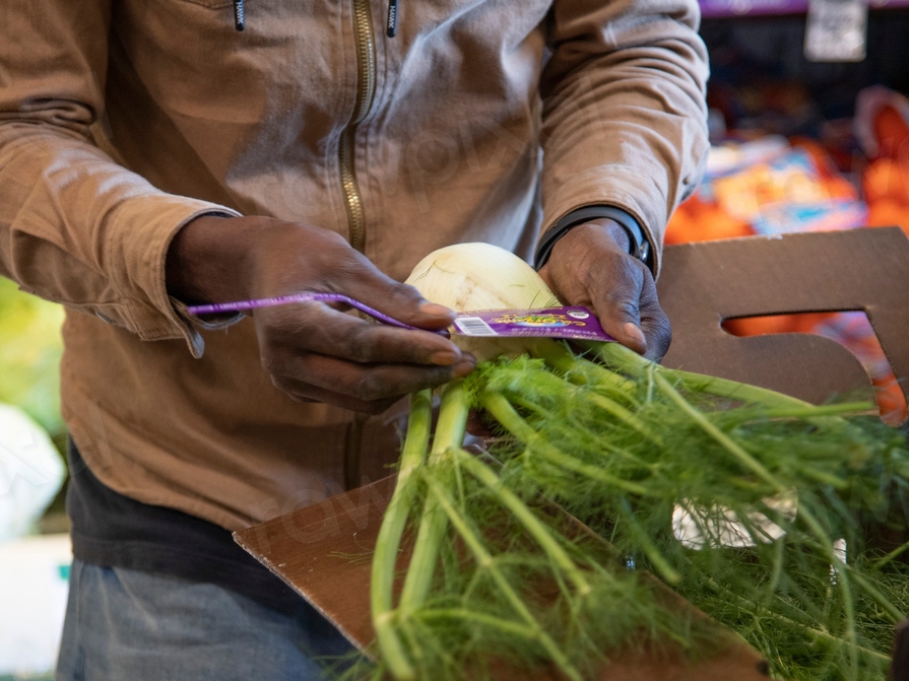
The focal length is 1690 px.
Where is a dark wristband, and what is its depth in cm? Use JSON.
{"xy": [595, 214], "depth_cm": 119.6}
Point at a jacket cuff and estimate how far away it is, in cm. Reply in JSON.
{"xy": [151, 268], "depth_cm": 107.6}
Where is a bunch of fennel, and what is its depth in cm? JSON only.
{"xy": [651, 508], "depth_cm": 99.4}
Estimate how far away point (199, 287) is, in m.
1.09
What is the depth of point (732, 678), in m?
0.89
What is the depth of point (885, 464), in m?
0.92
